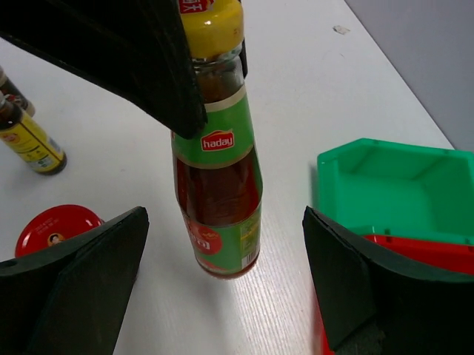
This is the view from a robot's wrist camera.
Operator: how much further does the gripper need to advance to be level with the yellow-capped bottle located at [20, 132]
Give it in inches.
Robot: Estimated 6.2 in.
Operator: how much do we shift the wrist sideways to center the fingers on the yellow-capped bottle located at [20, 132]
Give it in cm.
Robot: It's 23.2 cm to the left.
